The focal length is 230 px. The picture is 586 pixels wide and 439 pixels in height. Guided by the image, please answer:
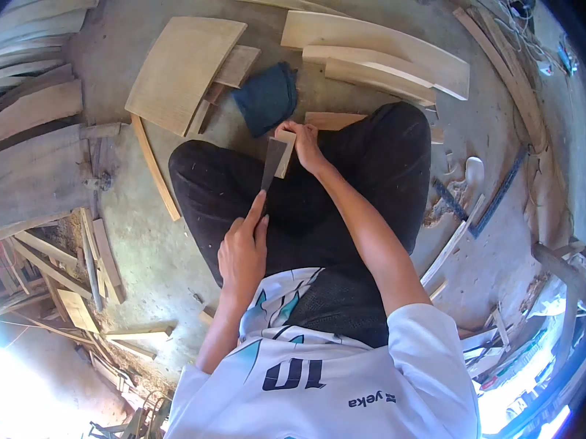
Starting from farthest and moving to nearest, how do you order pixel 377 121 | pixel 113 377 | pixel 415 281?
pixel 113 377
pixel 377 121
pixel 415 281

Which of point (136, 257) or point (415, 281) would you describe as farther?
point (136, 257)

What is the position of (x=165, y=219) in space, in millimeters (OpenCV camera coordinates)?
(-416, -3, 658)

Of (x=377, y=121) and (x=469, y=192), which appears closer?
(x=377, y=121)

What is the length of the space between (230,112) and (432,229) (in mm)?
673

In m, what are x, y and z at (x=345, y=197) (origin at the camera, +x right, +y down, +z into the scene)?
(0.087, -0.036, 0.369)

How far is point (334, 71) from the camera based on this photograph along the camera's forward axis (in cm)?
44.9

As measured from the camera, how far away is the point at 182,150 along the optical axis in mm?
432

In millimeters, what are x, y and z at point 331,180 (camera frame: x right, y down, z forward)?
(68, -69, 396)

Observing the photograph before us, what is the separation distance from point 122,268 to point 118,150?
19.78 inches

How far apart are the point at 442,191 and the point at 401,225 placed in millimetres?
330

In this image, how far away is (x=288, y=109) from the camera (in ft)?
1.737

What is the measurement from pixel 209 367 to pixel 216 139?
55.3cm

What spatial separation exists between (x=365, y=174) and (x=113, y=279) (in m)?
1.082

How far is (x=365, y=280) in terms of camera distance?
33.9 cm

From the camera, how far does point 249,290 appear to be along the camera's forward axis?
0.331 metres

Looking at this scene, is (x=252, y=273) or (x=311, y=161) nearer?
(x=252, y=273)

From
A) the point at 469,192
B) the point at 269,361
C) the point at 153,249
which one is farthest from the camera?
the point at 153,249

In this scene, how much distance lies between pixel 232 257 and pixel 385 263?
224 millimetres

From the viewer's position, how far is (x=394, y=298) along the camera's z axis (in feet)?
0.860

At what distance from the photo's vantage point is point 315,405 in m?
0.184

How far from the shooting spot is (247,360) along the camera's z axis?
303 mm

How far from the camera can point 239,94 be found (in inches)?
20.27
